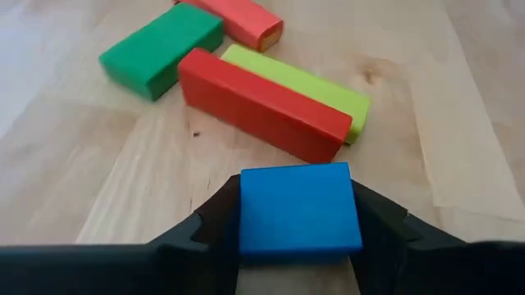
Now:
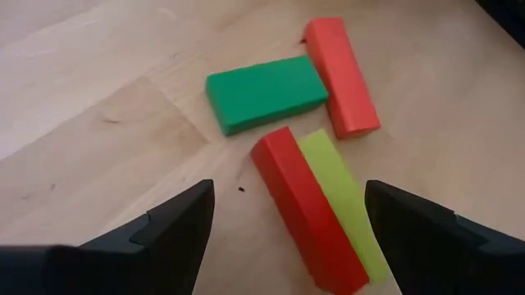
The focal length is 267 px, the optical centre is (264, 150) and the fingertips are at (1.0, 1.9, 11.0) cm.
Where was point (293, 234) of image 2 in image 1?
[269, 141]
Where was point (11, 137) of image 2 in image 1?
out of view
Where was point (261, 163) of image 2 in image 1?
[200, 100]
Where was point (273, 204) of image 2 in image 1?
[236, 130]
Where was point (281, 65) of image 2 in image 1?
[165, 18]
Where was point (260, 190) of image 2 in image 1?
[216, 126]
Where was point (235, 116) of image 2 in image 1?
[147, 70]
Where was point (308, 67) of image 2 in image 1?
[191, 10]
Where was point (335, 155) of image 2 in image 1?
[265, 58]
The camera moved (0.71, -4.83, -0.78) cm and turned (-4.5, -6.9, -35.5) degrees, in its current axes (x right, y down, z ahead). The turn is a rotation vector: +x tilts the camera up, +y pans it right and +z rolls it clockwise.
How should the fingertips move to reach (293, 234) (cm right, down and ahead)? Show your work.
Match in image 1: (269, 141)
Lens distortion: small
Corrected for the turn = (269, 141) rotated by (4.5, 6.9, 35.5) degrees = (310, 135)
Disparity in y = 135 - 234 = -99 px
Pixels from centre = 135 - 150 = -15 px
Depth = (focal length * move down - pixels from centre * move ahead) / disparity = (267 * (-4.83) - (-15) * (-0.78)) / (-99) = (-1289.61 - 11.7) / (-99) = -1301.31 / (-99) = 13.1 cm
Right of the camera = (x - centre x) * depth / focal length = (293 - 264) * 13.1 / 267 = 1.4 cm
Down from the camera = (y - centre y) * depth / focal length = (234 - 150) * 13.1 / 267 = 4.1 cm
Offset = (right, down, depth) - fingertips = (1.4, 4.1, 13.1) - (1.0, 1.9, 11.0) = (0.4, 2.2, 2.1) cm
Between the fingers? no
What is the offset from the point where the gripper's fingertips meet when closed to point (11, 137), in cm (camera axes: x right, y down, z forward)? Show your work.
Match in image 1: out of view, so can't triangulate
Estimated depth ~ 11.1 cm
Right of the camera ~ -10.7 cm
Down from the camera ~ -0.5 cm
Offset = (right, down, depth) - fingertips = (-10.7, -0.5, 11.1) - (1.0, 1.9, 11.0) = (-11.7, -2.4, 0.1) cm
Between the fingers? no
